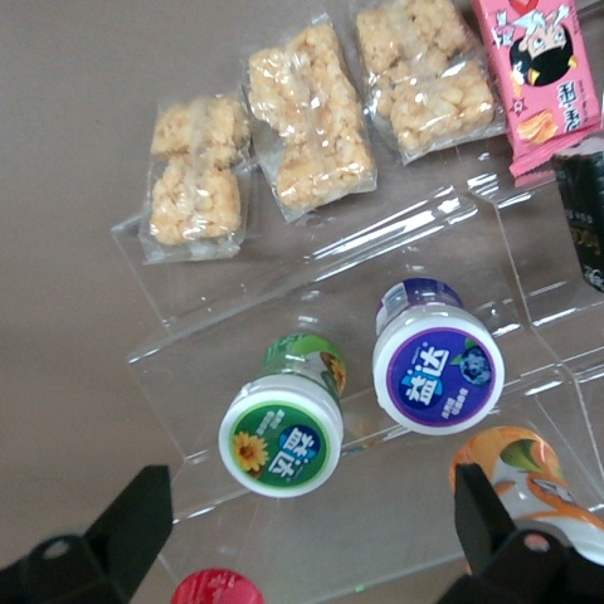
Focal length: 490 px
To move the view from the blue-lidded bottle near (436, 361) over to the green gum, should the frame pan right or left?
left
Exchanging the blue-lidded bottle near (436, 361) with the green gum, does the blue-lidded bottle near (436, 361) travel toward the image's left or right side?
left
